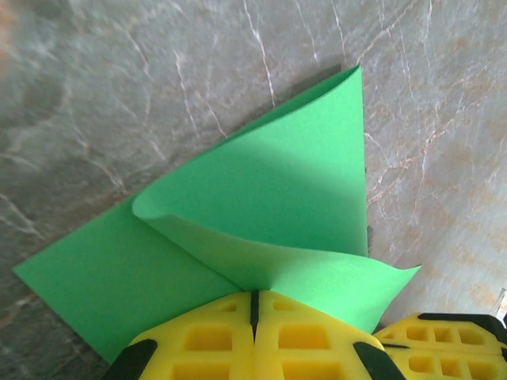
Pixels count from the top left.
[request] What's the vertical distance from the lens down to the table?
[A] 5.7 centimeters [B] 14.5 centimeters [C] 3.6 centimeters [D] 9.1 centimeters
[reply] [A] 5.7 centimeters
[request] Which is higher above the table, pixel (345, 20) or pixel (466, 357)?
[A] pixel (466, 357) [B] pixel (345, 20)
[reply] [A] pixel (466, 357)
